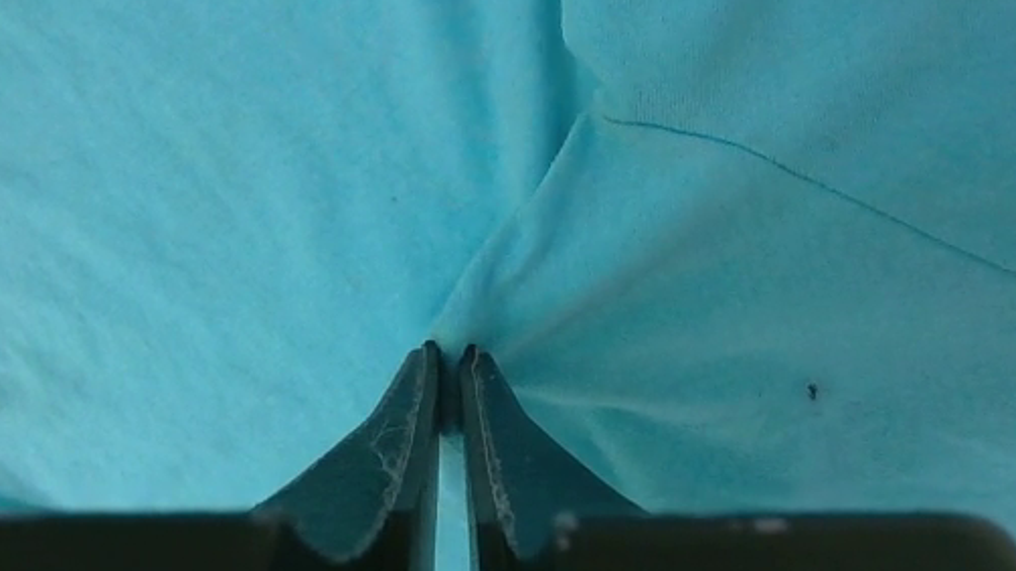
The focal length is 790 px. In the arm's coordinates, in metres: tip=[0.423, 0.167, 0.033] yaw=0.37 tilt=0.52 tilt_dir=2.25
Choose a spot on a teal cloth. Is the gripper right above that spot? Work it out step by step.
Teal cloth: at (676, 92)
Going straight down, the gripper lands at: (459, 344)
Gap right in the picture ~ 0.039 m
Gap up in the picture ~ 0.050 m
Picture right, in the arm's axes = (cos(yaw), sin(yaw)) = (cos(0.37), sin(0.37)) = (0.932, 0.362)
Picture up, in the arm's axes = (-sin(yaw), cos(yaw)) = (-0.362, 0.932)
Move = gap right * picture right + gap up * picture up = 0.039 * (0.932, 0.362) + 0.050 * (-0.362, 0.932) = (0.018, 0.061) m
Goal = tip + move = (0.423, 0.167) + (0.018, 0.061) = (0.441, 0.228) m
Distance to move = sqrt(0.018**2 + 0.061**2) = 0.064 m
Lined up (within 0.02 m)? 0.064 >= 0.02, so no
